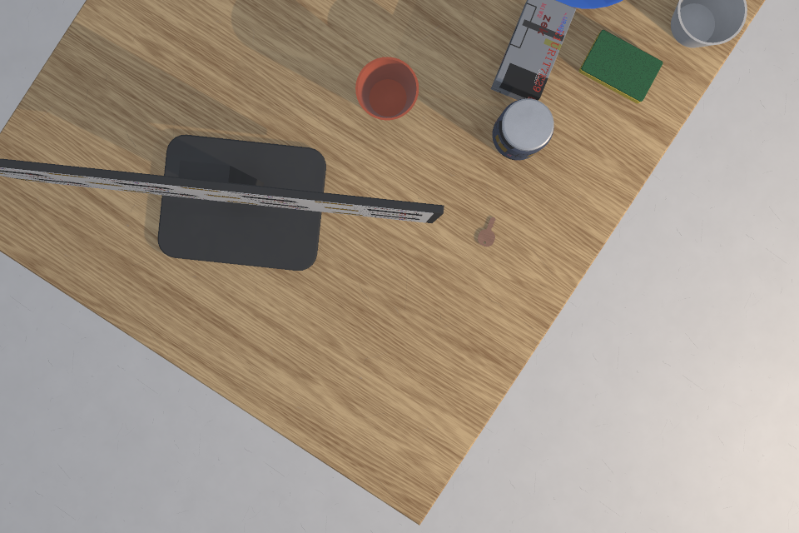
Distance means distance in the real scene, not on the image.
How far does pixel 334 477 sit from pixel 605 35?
1191mm

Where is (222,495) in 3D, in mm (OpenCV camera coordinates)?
(-384, 496, 2143)

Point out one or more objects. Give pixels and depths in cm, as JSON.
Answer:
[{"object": "monitor", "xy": [234, 221], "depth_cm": 135.5}, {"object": "cup", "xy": [707, 22], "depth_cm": 135.6}]

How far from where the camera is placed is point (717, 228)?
7.002 feet

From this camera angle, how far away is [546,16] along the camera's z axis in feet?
4.223

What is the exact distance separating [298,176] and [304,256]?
0.110 meters

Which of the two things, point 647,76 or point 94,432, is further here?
point 94,432

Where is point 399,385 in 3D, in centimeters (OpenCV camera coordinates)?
(0.1, 16.4, 136.8)

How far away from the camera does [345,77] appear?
136.2 centimetres

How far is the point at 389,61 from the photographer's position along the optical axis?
128.6 cm

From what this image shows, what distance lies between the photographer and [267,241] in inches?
53.34

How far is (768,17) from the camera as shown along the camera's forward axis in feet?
6.980

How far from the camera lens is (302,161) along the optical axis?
4.440ft

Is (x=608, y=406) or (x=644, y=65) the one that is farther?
(x=608, y=406)

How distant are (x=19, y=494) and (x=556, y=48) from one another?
5.076 ft

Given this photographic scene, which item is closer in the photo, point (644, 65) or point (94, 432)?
point (644, 65)

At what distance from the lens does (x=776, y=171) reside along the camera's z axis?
2.132m

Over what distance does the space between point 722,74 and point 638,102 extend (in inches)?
34.90
